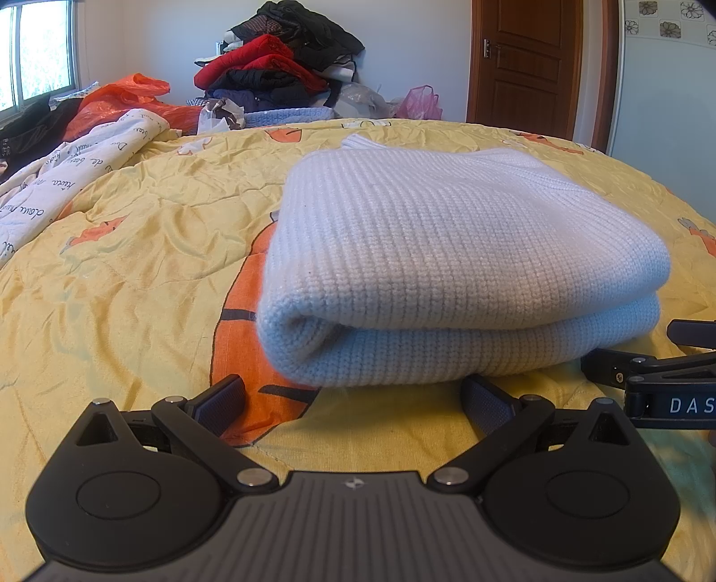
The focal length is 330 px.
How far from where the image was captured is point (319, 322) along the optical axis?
116 mm

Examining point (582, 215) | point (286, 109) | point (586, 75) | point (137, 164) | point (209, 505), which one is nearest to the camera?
point (209, 505)

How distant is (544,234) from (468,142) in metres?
0.449

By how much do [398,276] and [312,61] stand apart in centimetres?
186.8

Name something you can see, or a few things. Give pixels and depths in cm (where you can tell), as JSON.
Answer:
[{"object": "lettered cloth", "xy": [67, 175]}, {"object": "folded white sweater", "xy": [447, 250], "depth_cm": 12.5}, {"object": "bed", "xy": [134, 278], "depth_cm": 20.5}]

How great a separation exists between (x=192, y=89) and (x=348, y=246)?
2.657 meters

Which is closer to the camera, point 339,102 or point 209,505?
point 209,505

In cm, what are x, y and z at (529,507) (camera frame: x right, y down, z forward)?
(3.2, 3.8, 4.6)

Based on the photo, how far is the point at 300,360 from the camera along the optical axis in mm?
123

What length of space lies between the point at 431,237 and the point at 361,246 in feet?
0.094

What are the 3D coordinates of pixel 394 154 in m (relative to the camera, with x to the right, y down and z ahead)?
(0.029, -0.101, 0.220)

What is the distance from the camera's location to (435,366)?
0.130 m

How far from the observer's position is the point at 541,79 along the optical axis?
1748mm

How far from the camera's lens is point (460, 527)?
0.150 ft

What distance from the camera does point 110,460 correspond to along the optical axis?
0.053 metres

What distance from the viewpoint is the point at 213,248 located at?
0.235 m

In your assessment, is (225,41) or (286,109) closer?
(286,109)

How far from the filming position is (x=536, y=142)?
1.998ft
